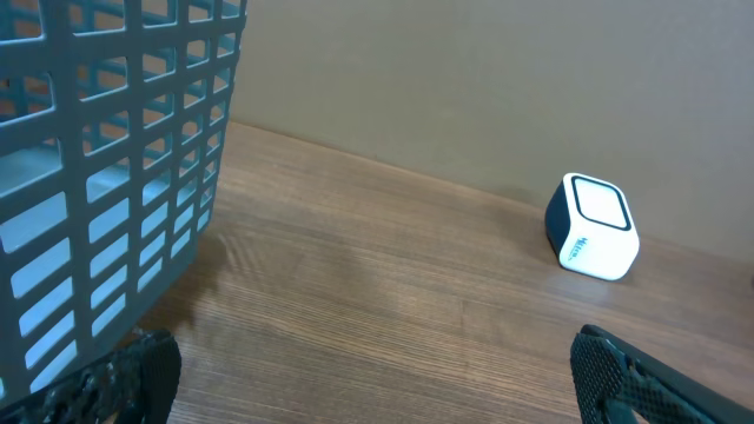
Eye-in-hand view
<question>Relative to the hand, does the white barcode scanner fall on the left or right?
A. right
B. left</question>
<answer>A</answer>
